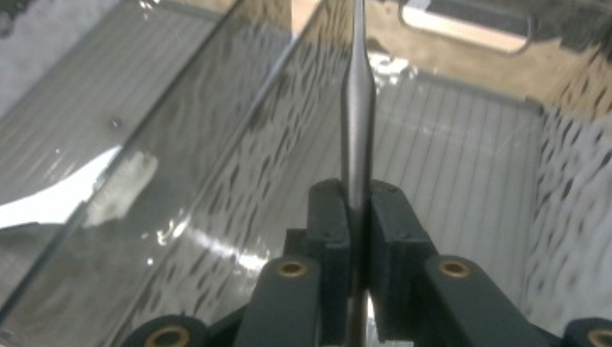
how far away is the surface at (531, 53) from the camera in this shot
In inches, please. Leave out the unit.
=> 9.2
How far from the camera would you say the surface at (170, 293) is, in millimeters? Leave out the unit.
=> 135
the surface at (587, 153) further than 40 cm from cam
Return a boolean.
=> False
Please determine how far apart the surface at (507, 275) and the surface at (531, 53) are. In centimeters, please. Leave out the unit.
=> 14.4
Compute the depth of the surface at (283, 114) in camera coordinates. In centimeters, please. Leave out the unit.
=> 19.4
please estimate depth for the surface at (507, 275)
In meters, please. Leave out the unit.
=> 0.197
